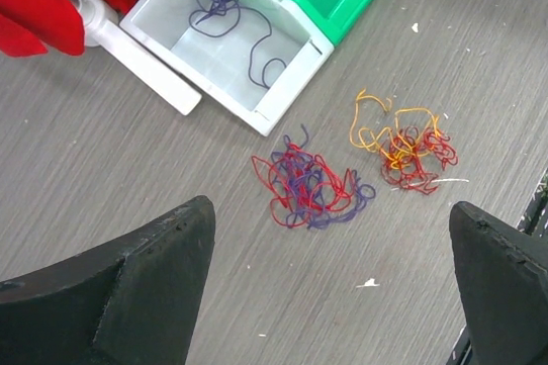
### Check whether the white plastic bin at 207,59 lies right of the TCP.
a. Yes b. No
b.

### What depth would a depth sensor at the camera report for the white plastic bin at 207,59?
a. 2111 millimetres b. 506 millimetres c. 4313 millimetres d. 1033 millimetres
b.

